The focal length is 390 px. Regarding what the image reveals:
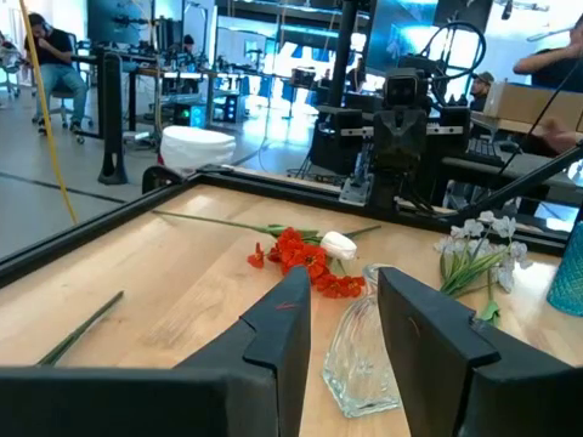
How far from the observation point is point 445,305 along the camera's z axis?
79 mm

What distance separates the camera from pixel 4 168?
10.446 feet

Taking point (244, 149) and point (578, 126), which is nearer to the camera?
point (578, 126)

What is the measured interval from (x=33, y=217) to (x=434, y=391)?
9.469ft

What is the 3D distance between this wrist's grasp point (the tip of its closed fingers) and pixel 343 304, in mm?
356

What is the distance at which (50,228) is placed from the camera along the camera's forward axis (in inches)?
92.81

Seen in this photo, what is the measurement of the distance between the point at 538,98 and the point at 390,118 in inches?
74.86

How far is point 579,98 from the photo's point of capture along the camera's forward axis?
194.6 centimetres

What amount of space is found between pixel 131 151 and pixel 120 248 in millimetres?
3841

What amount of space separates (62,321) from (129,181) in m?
3.185

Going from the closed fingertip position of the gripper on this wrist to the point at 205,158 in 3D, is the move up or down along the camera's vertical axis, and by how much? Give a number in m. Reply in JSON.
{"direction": "up", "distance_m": 0.387}

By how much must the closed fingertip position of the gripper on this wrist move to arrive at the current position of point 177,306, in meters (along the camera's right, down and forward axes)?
(-0.131, 0.070, 0.298)

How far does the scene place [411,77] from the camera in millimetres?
547

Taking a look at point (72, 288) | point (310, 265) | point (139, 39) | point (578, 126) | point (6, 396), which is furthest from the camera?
point (139, 39)

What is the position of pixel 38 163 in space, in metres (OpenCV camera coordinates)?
(-2.144, -0.468, 3.397)

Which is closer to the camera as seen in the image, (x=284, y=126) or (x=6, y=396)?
(x=6, y=396)

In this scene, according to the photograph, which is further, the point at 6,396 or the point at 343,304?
the point at 343,304

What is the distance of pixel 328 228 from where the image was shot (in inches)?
26.37

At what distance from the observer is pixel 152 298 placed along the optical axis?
0.415 metres

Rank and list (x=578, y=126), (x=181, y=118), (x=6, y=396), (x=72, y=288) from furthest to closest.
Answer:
(x=181, y=118), (x=578, y=126), (x=72, y=288), (x=6, y=396)

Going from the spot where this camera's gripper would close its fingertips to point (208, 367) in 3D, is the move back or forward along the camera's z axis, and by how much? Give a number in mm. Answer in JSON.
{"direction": "back", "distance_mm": 50}

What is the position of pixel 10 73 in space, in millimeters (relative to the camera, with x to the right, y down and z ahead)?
(-3421, -1767, 4900)

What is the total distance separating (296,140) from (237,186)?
4.239 m

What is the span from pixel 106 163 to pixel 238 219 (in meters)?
3.006

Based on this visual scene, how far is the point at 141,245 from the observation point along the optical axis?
0.520m

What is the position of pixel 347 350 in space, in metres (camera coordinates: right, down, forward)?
(0.045, 0.104, 0.308)

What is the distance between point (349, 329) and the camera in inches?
12.15
